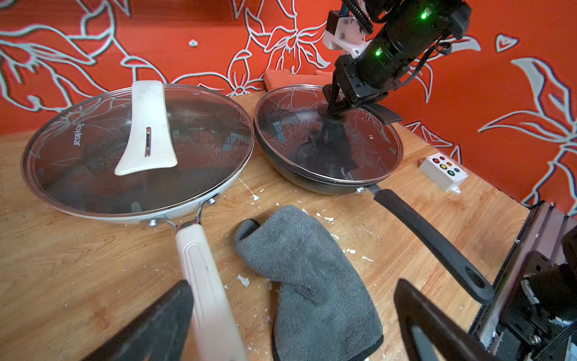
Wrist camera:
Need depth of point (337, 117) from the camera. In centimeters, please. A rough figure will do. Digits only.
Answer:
42
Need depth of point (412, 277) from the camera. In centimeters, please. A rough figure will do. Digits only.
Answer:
33
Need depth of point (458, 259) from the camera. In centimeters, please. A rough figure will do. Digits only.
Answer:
24
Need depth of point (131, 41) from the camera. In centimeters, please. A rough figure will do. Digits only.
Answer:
44
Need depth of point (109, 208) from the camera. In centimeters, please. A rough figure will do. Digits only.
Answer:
24
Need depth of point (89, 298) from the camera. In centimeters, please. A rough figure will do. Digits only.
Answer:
25
